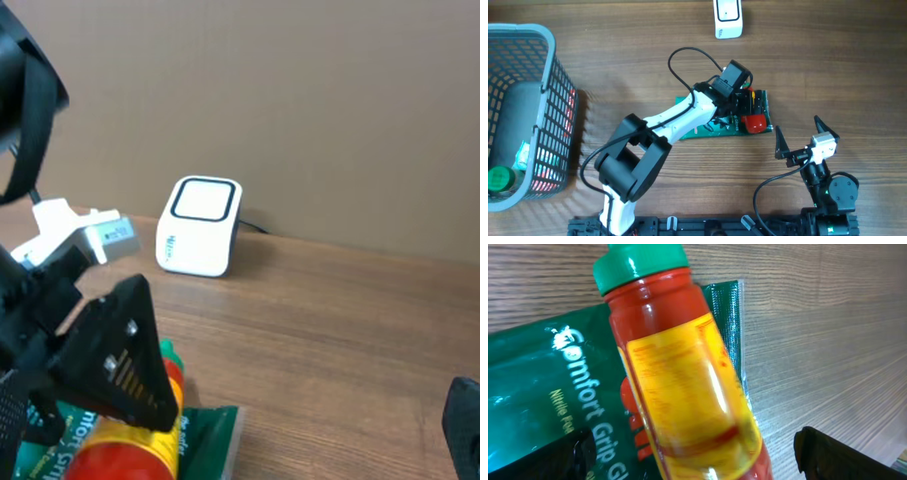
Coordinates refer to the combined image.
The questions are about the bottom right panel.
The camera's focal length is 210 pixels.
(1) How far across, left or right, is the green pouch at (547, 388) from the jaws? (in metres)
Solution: 0.067 metres to the left
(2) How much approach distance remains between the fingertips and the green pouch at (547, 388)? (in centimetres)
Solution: 0.9 centimetres
